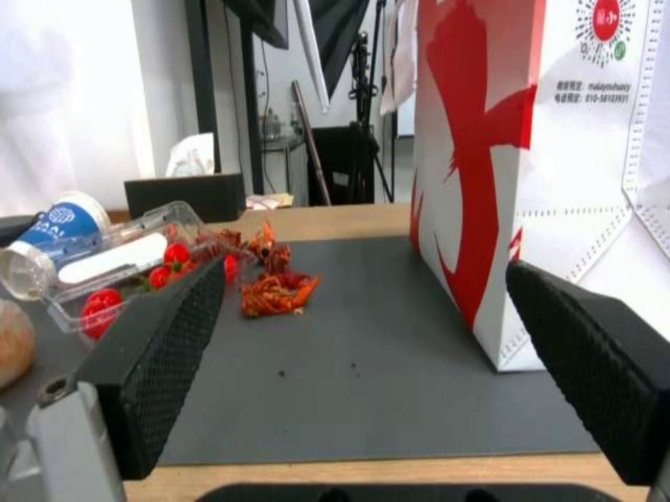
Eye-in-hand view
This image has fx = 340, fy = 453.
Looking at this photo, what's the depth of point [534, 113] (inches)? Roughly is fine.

9 inches

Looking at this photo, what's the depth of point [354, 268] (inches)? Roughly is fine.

18 inches

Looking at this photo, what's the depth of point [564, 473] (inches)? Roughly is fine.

8 inches

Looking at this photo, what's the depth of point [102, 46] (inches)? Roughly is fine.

29 inches

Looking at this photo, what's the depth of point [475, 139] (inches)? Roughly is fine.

11 inches

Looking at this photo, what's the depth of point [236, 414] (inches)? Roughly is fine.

10 inches

